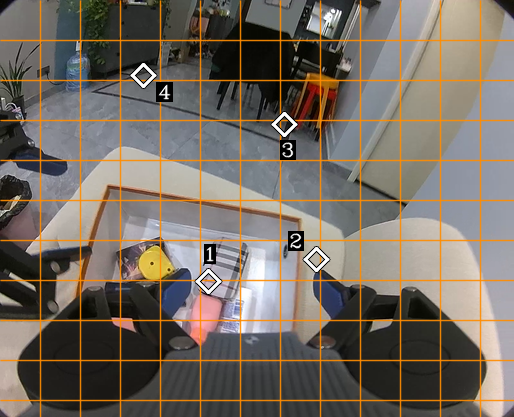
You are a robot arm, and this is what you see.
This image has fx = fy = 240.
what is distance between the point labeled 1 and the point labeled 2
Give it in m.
~0.21 m
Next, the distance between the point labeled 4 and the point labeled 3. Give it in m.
~1.76 m
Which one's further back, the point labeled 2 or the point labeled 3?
the point labeled 3
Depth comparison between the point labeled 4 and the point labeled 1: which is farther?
the point labeled 4
